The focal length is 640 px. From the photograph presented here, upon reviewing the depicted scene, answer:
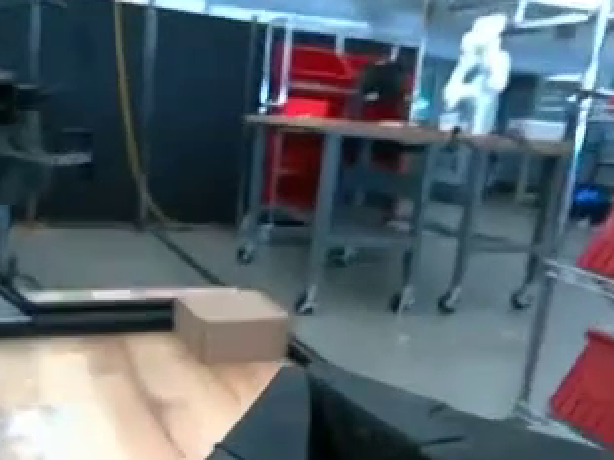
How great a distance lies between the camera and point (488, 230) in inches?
158.96

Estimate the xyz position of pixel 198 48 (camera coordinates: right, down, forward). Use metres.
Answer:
(-0.710, -1.166, 4.177)

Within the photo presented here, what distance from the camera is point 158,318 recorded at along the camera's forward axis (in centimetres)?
72.8

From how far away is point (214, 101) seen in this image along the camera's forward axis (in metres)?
4.28

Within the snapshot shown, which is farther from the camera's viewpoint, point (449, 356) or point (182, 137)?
point (182, 137)

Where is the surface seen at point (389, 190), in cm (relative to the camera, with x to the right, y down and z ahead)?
(46.2, -21.8, 375.4)

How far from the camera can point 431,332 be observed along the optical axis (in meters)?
3.01

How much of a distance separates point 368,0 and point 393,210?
1.72 metres

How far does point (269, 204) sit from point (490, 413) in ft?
6.84

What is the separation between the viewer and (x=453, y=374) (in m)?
2.57

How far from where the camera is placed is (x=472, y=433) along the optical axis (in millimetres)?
68

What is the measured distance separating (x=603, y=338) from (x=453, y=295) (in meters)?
2.08

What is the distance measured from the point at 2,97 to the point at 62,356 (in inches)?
9.96

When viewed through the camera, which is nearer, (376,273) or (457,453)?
(457,453)

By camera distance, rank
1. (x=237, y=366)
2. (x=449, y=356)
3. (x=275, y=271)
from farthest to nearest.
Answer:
(x=275, y=271)
(x=449, y=356)
(x=237, y=366)

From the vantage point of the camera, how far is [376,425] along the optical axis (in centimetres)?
7.4

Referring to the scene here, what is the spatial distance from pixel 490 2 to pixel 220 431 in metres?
4.77

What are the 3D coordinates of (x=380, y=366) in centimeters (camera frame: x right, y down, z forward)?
(28.5, 54.4, 254.9)

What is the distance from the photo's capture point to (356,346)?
2.73m

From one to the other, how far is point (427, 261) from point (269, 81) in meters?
1.57

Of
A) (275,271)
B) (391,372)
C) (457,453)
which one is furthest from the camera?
(275,271)

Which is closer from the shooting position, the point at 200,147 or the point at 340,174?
the point at 340,174

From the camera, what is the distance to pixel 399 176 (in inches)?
147.22
